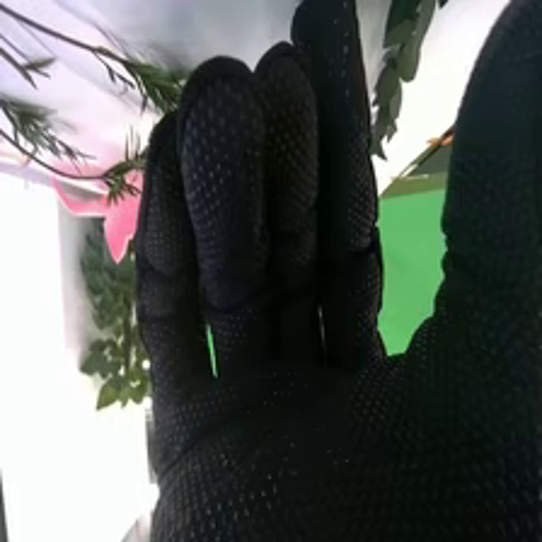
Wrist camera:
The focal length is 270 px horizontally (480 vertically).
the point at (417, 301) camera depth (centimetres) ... 111
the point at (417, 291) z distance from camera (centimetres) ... 111
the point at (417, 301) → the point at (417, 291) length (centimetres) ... 2
